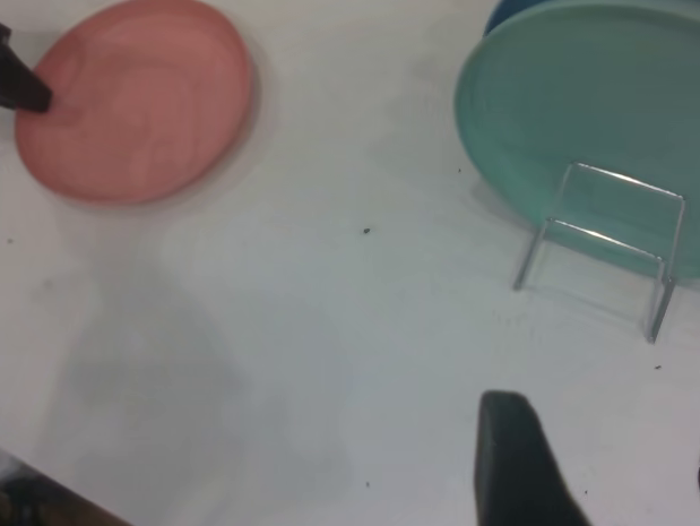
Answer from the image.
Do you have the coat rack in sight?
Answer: No.
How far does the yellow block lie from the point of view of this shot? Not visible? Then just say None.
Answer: None
